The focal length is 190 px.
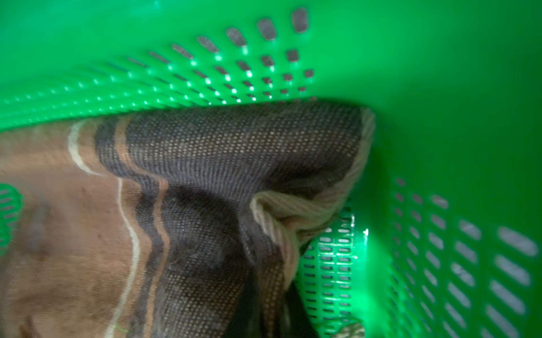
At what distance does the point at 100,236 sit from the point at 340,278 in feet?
0.557

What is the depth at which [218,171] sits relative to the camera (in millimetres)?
97

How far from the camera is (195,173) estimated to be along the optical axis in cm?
9.8

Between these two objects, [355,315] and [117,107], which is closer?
[117,107]

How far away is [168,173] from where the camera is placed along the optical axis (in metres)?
0.099

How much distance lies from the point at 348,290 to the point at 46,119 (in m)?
0.209

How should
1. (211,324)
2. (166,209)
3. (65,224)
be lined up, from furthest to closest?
1. (65,224)
2. (166,209)
3. (211,324)

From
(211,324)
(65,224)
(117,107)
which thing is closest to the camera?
(211,324)

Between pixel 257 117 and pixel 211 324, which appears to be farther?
pixel 257 117

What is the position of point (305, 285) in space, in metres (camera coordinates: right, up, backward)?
(0.016, -0.048, -0.082)

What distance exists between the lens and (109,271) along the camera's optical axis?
136mm

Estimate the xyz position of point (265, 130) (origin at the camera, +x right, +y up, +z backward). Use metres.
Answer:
(-0.001, 0.016, -0.089)

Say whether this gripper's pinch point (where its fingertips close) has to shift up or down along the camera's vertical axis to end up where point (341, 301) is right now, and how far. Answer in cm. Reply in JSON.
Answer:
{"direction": "down", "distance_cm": 4.3}

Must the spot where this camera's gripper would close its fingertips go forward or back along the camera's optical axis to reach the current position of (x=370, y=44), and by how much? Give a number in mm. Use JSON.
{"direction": "back", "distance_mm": 43}

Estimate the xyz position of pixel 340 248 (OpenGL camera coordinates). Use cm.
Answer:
(5.0, -5.4, -13.2)

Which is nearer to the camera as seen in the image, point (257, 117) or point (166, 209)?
point (257, 117)

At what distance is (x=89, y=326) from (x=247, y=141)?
178 mm

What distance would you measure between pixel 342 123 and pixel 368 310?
0.134 meters

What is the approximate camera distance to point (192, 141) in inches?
3.51

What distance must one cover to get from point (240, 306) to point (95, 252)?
13.5 centimetres

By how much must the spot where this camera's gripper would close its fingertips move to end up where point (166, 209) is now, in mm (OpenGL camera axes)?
(-60, 27, -16)

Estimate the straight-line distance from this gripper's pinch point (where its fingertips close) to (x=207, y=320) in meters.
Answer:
0.045

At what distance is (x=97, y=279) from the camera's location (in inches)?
5.51

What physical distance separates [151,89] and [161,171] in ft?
0.123

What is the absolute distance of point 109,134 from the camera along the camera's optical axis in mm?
91

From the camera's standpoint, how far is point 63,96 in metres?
0.082

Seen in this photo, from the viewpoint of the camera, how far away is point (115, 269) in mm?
134
